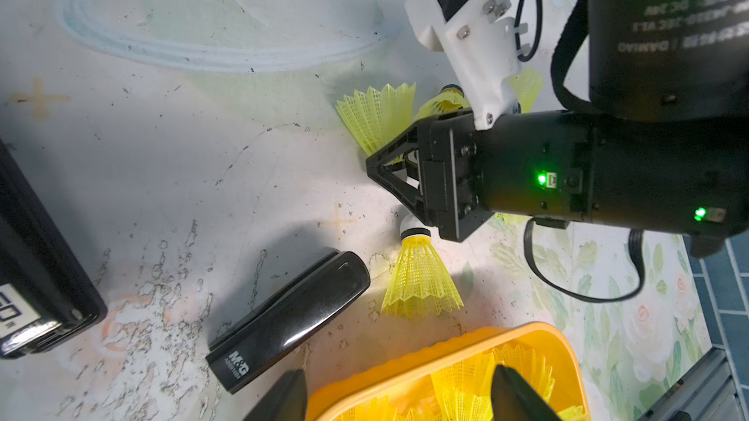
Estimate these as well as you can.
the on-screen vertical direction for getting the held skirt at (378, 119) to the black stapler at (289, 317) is down
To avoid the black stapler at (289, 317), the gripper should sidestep right.
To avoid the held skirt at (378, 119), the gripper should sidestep right.
